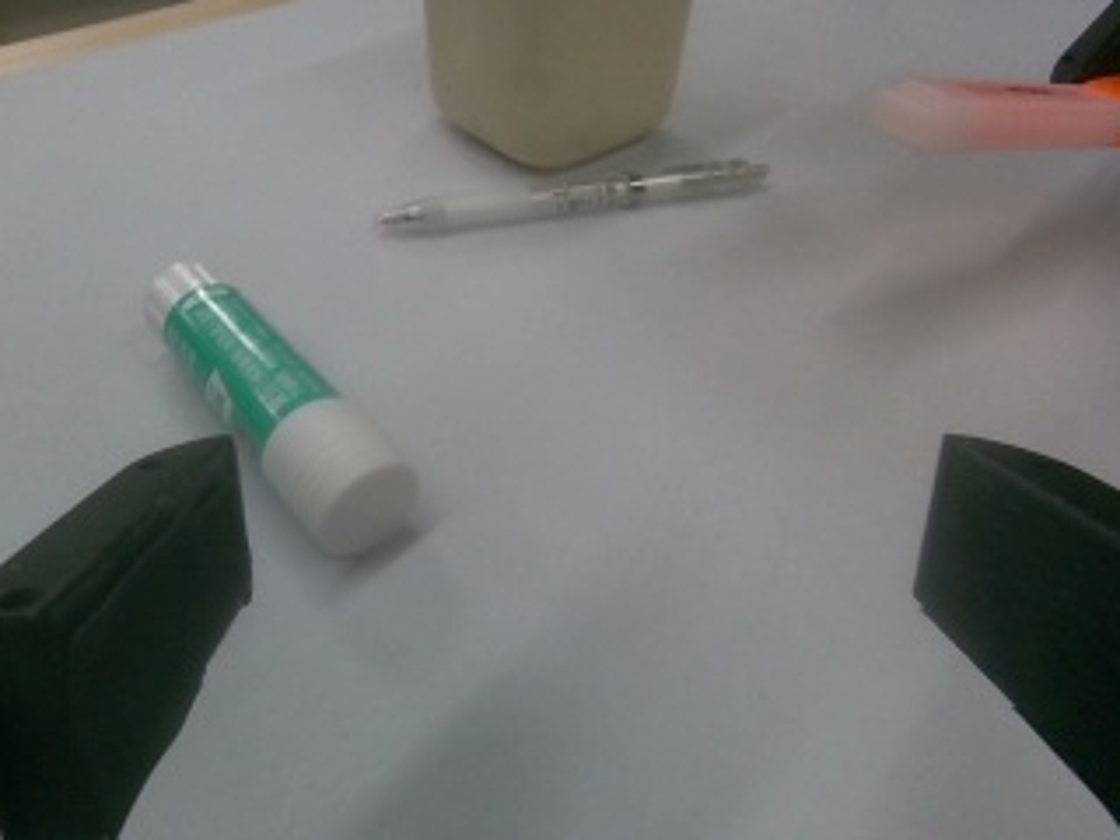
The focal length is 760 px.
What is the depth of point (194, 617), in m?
0.079
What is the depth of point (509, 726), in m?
0.148
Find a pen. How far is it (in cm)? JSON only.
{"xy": [575, 197], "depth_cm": 27.0}
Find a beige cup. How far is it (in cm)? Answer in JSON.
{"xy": [558, 68], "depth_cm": 25.8}
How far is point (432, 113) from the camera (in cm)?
32.6
